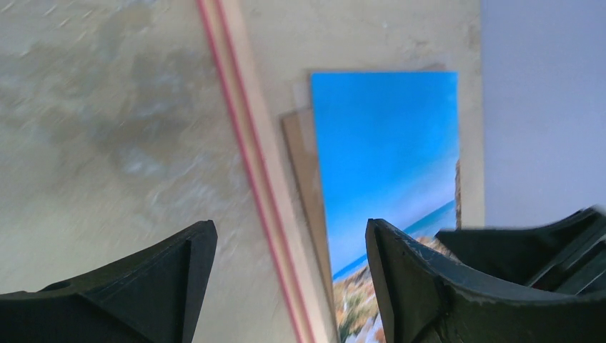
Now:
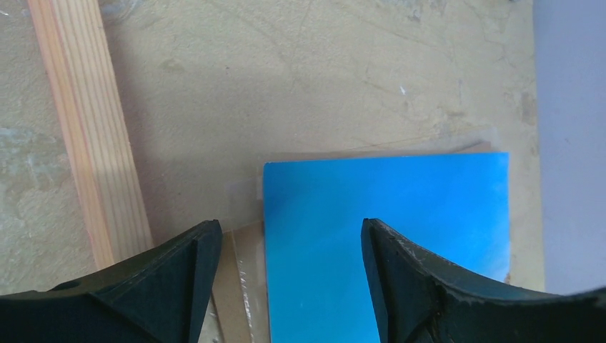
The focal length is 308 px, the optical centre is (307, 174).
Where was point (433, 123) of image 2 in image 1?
[405, 50]
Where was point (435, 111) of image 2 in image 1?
[407, 40]
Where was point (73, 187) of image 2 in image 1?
[219, 85]
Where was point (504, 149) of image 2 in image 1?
[454, 69]
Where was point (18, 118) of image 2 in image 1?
[192, 45]
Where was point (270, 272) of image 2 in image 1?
[316, 142]
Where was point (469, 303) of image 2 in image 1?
on the gripper
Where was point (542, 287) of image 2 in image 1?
[481, 175]
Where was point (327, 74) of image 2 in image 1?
[338, 15]
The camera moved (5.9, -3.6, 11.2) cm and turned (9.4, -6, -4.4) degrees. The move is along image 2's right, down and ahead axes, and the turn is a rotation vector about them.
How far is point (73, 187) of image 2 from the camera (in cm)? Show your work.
Match in image 1: (219, 85)
Lens distortion: small
Without the rotation = (219, 85) rotated by (-9.4, 6, 4.4) degrees = (260, 134)
Disparity in x = 260 - 73 = 187 px
Pixels from centre = 260 - 307 = -47 px
Depth = (focal length · move right - pixels from centre · move ahead) / disparity = (308 · 5.9 - (-47) · 11.2) / 187 = (1817.2 - (-526.4)) / 187 = 2343.6 / 187 = 12.5 cm
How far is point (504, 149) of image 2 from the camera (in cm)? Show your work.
Match in image 1: (454, 69)
Lens distortion: small
Without the rotation = (454, 69) rotated by (-9.4, 6, 4.4) degrees = (495, 131)
Disparity in y = 131 - 149 = -18 px
Pixels from centre = 131 - 174 = -43 px
Depth = (focal length · move down - pixels from centre · move ahead) / disparity = (308 · (-3.6) - (-43) · 11.2) / (-18) = (-1108.8 - (-481.6)) / (-18) = -627.2 / (-18) = 34.8 cm
